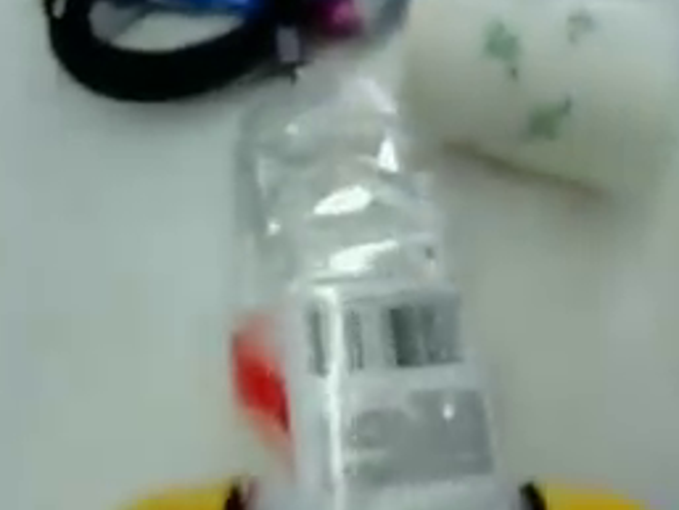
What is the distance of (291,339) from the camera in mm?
106

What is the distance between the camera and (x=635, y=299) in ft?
0.567

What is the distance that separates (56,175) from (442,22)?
13.9cm

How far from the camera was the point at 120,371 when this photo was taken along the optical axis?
149 mm

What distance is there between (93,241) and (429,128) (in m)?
0.113

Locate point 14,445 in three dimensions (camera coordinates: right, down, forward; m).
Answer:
(-0.094, 0.054, 0.134)

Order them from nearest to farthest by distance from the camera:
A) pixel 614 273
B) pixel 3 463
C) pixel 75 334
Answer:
pixel 3 463
pixel 75 334
pixel 614 273

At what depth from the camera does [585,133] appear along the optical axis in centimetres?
15.3

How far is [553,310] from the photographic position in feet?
0.554

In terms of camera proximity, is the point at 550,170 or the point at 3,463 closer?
the point at 3,463

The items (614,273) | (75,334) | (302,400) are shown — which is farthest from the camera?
(614,273)

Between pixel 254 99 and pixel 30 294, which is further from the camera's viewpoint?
pixel 254 99

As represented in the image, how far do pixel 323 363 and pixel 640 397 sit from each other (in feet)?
0.376

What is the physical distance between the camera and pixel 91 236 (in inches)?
6.67

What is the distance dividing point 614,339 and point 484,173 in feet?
0.242

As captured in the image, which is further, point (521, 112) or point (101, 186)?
point (101, 186)

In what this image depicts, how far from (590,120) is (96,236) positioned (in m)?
0.157

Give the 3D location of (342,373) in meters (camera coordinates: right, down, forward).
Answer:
(0.000, 0.021, 0.100)

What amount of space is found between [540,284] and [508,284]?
11 millimetres

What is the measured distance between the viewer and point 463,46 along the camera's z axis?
152 mm

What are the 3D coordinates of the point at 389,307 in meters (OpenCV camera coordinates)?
(0.010, 0.010, 0.107)

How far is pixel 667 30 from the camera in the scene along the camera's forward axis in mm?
146

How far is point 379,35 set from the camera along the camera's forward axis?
0.223 m
